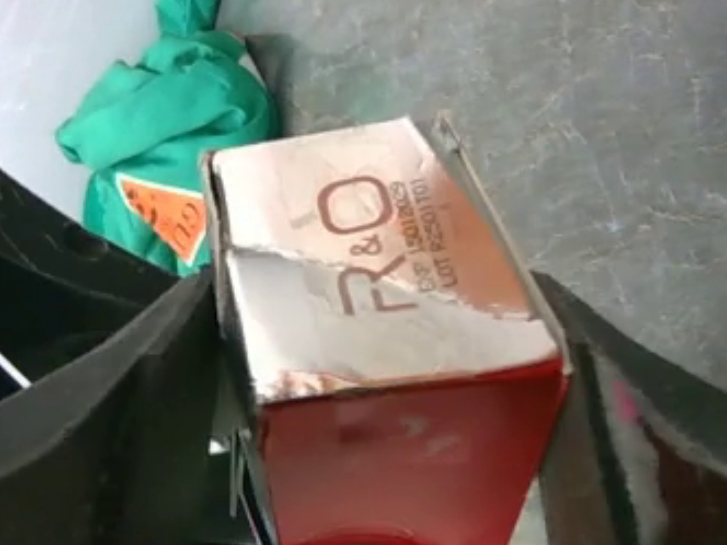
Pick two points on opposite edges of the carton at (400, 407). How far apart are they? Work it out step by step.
Real size ~ 4.0 cm
Edge pixels: (258, 439), (566, 372)
Size in the image = sqrt((566 - 258)**2 + (439 - 372)**2) = 315 px
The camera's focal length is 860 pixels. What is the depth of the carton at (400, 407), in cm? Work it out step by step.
Distance = focal length * real size / size in the image = 860 * 4.0 / 315 = 10.9 cm
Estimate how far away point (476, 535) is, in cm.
14.5
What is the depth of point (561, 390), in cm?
11.2
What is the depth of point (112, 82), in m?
0.60
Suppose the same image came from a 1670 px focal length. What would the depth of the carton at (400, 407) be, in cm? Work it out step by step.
Distance = focal length * real size / size in the image = 1670 * 4.0 / 315 = 21.2 cm
